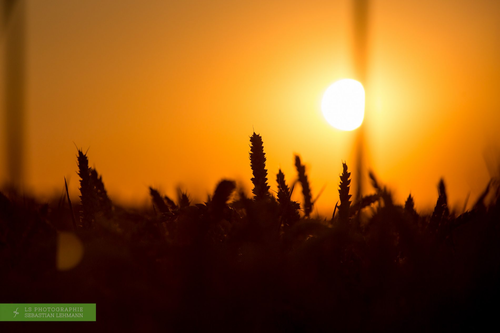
depth order the silhouetted plant near column 86, row 192 vs the point at column 56, row 253 - farther:
the silhouetted plant near column 86, row 192
range to the point at column 422, row 280:
0.498 m
range the point at column 75, row 271 to the silhouetted plant near column 86, row 192:
0.142 m
estimated depth of the point at column 75, row 271:
0.529 m
direct distance the point at column 56, row 253–the point at column 481, row 281:
0.396 m
the point at column 481, row 281 distance from lens:
0.484 m
